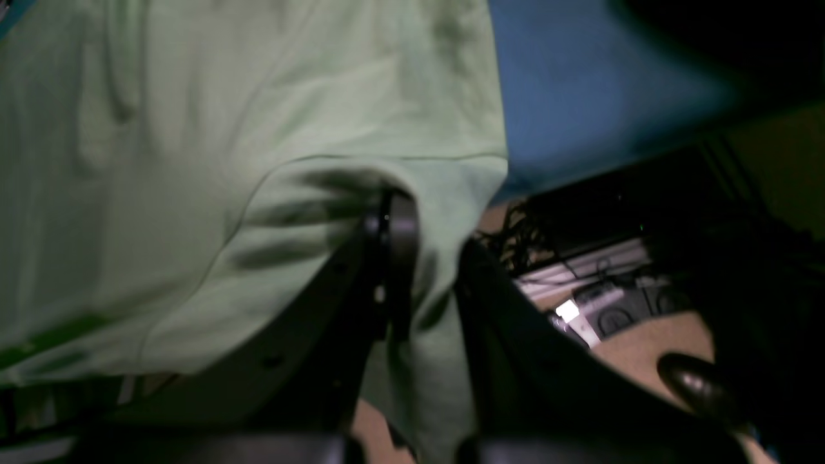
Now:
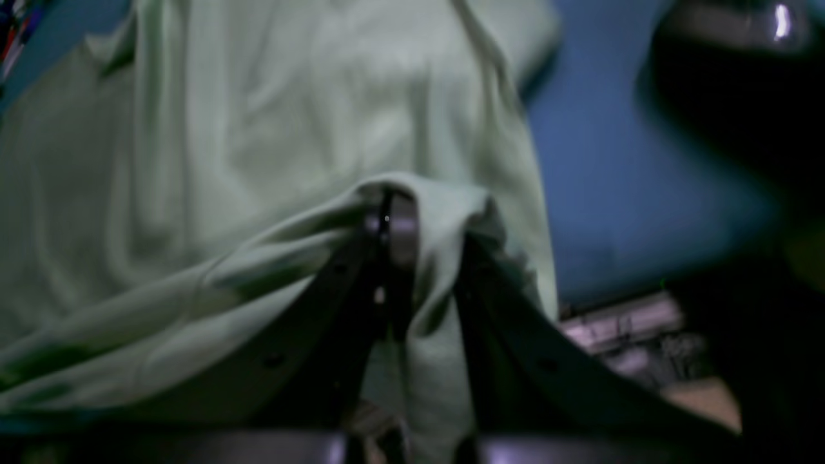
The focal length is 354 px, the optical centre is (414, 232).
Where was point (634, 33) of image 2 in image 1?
out of view
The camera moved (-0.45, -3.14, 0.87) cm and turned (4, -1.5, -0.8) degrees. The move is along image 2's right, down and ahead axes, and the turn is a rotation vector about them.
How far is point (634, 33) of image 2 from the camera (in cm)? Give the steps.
Match in image 1: out of view, so can't triangulate
Depth ≈ 18.0 cm
